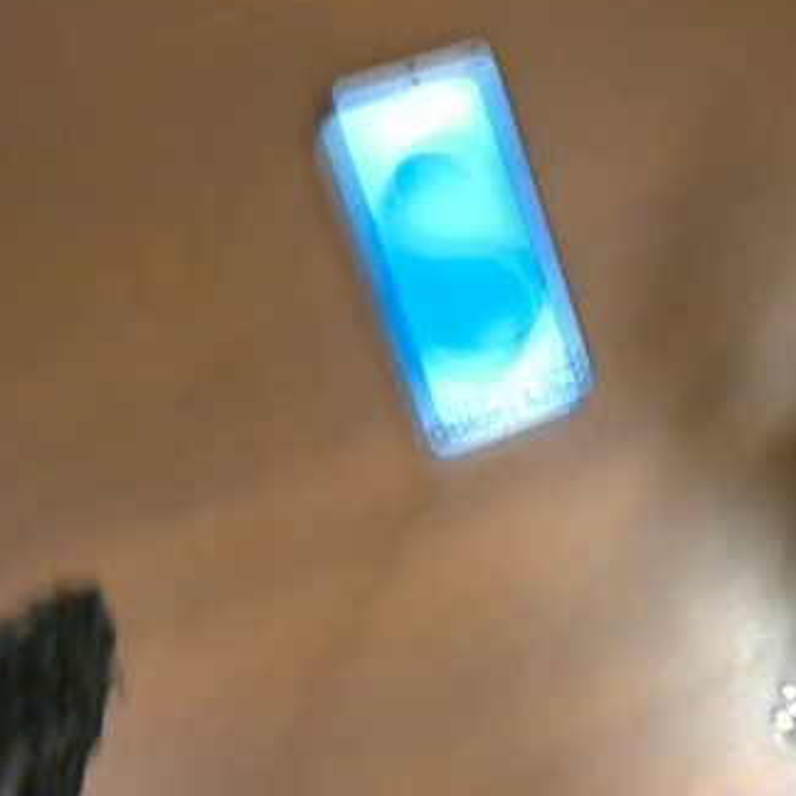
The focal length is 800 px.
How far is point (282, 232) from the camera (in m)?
0.342
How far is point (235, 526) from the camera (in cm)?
34.0
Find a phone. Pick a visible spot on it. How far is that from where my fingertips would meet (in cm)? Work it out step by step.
Where the fingertips would meet: pixel (484, 637), depth ≈ 9.5 cm
Phone: pixel (422, 144), depth ≈ 35.0 cm
Ahead = object depth − fingertip depth = 35.0 − 9.5 = 25.5 cm
Right of the fingertips ≈ -2.9 cm
Down from the fingertips ≈ -12.5 cm
Distance = √(ahead² + right² + down²) = √(25.5² + (-2.9)² + (-12.5)²) = 28.5 cm
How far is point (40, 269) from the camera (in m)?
0.321
